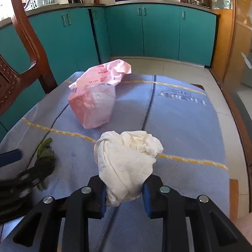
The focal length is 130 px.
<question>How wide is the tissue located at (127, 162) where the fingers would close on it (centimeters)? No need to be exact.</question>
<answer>~5 centimeters.</answer>
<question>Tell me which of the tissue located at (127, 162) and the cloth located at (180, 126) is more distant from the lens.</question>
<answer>The cloth.</answer>
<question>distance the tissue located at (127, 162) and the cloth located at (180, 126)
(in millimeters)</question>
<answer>~121 millimeters.</answer>
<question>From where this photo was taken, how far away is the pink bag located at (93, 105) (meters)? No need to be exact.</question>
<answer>~0.16 meters.</answer>
